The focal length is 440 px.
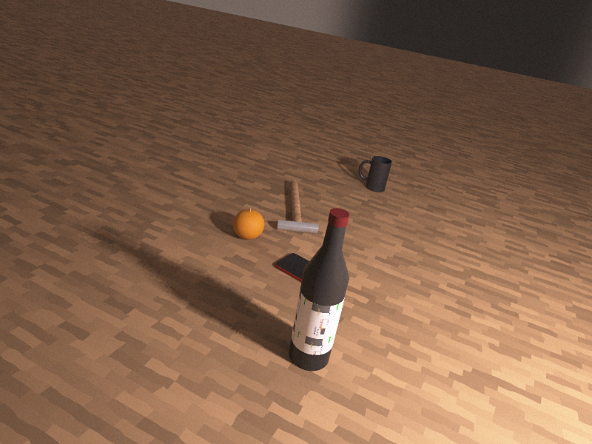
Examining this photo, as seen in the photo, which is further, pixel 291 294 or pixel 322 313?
pixel 291 294

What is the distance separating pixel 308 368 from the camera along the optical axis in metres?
0.782

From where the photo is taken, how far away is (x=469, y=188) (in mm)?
1655

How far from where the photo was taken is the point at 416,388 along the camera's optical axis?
783 millimetres

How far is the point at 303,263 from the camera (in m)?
1.059

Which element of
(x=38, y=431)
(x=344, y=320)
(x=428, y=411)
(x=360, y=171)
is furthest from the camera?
(x=360, y=171)

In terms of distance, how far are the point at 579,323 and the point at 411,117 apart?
5.435 ft

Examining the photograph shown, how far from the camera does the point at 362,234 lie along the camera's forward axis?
1238mm

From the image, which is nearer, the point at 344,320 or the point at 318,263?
the point at 318,263

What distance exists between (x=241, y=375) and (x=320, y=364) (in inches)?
5.51

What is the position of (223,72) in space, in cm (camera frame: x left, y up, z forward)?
(45.4, 94.3, 278.2)

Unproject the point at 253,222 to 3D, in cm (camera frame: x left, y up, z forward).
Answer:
(10.5, -0.1, 108.9)

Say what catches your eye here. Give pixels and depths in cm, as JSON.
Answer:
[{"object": "mug", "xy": [377, 173], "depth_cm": 147.2}, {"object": "hammer", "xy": [297, 215], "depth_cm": 122.4}, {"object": "bottle", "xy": [321, 298], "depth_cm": 70.4}]

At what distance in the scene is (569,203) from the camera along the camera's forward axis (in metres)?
1.661

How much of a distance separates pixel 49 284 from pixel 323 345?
0.560 meters

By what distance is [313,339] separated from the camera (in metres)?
0.747

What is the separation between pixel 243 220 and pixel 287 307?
10.56 inches

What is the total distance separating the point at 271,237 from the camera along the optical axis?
1153mm
